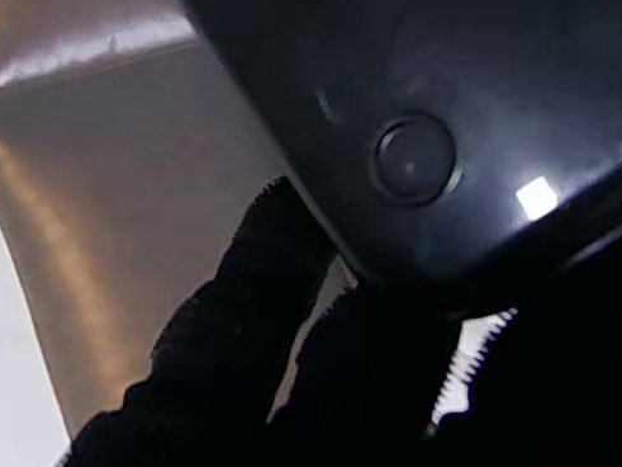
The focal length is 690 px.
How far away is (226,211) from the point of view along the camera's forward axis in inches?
16.50

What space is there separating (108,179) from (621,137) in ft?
1.159

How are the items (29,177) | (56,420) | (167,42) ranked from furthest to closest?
(167,42)
(29,177)
(56,420)

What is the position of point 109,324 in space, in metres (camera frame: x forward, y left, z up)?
(0.374, 0.113, -0.050)

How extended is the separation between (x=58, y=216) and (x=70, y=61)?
0.108 meters

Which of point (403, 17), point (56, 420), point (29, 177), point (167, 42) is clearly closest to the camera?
point (403, 17)

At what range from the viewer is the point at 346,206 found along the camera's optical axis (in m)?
0.106

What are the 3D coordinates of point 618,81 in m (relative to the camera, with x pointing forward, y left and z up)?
(0.088, -0.036, 0.018)

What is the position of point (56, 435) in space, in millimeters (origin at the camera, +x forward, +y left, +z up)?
(350, 134, -106)

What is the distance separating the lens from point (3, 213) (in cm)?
37.7

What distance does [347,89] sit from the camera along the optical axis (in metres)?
0.104

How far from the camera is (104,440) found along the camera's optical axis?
10.2 cm

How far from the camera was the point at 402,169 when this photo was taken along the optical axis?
0.102m

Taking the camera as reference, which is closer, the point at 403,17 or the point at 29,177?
the point at 403,17

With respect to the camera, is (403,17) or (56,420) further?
(56,420)

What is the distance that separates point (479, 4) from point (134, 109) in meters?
0.360

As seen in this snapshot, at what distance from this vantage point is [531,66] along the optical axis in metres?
0.094

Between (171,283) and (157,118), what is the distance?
4.29 inches

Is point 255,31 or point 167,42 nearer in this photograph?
point 255,31

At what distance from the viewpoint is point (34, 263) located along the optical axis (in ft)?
1.225

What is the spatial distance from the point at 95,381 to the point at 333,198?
0.295m

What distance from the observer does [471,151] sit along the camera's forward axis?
3.88 inches

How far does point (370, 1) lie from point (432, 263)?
3.8 cm
